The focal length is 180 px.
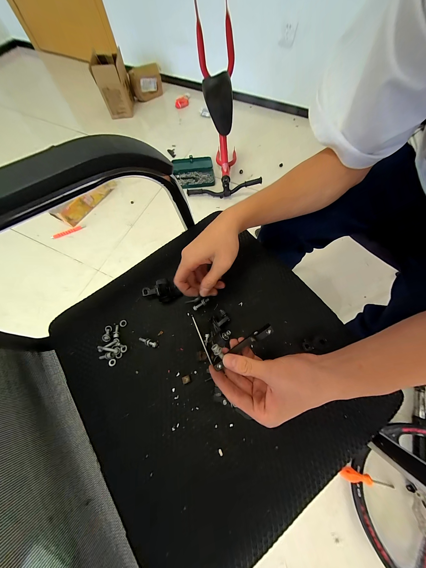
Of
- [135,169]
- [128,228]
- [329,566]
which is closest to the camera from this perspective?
[135,169]

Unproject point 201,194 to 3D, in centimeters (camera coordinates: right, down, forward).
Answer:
(-6.3, -50.0, 101.2)

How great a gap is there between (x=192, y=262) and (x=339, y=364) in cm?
21.8

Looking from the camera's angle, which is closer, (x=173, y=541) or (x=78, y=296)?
(x=173, y=541)

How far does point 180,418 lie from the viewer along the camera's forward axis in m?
0.280

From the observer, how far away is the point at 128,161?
0.211m

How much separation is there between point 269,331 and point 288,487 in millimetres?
221

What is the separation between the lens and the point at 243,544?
0.762 ft

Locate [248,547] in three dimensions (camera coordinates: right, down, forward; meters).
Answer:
(0.045, 0.337, 0.232)

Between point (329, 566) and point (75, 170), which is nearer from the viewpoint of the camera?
point (75, 170)

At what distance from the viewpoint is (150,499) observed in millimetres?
250

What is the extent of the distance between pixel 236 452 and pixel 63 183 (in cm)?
39.9

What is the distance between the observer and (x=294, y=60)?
1146 millimetres

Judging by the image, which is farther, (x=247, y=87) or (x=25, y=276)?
(x=247, y=87)

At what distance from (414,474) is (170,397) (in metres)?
0.313

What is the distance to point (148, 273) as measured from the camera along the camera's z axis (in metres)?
0.361

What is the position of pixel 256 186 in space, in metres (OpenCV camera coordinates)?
(0.234, -0.522, 0.977)

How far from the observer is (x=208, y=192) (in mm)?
1013

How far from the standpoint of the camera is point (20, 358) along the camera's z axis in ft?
0.960

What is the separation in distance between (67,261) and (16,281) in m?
0.244

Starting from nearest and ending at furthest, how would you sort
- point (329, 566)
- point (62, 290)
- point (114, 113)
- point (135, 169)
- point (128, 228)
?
1. point (135, 169)
2. point (329, 566)
3. point (62, 290)
4. point (128, 228)
5. point (114, 113)

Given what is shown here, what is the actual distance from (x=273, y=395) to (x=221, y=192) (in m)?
1.027

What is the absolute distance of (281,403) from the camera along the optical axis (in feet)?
0.643
